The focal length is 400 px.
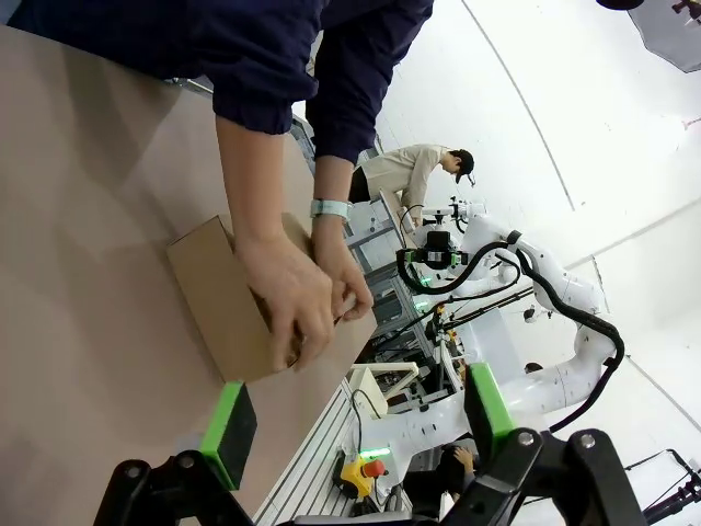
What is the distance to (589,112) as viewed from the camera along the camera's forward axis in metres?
3.408

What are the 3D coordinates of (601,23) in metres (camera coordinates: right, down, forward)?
(2.703, -2.658, 3.106)

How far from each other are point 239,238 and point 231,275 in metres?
0.046

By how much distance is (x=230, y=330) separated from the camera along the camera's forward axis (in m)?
0.419

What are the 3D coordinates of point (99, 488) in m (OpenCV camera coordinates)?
(-0.192, 0.166, 0.226)

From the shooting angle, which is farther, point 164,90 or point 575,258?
point 575,258

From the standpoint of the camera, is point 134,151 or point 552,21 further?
point 552,21

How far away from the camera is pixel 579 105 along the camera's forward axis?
3.425 metres

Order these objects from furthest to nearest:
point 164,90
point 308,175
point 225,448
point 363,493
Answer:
point 308,175, point 363,493, point 164,90, point 225,448

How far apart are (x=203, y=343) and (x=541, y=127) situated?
4.125m

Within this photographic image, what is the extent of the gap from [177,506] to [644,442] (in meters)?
3.860

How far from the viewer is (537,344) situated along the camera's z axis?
2.881 metres

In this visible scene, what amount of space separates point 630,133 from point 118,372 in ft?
15.101

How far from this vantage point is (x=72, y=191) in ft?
1.024

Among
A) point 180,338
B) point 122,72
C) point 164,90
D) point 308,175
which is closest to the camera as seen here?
point 180,338

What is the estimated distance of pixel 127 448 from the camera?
10.66 inches

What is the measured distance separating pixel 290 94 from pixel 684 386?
13.861ft

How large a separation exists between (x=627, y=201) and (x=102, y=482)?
4540mm

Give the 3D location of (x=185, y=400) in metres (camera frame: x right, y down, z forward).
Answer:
(-0.167, 0.132, 0.362)

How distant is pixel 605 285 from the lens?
143.54 inches

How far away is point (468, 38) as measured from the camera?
356.7 centimetres

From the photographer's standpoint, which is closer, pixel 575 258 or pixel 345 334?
pixel 345 334

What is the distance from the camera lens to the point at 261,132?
1.162 ft
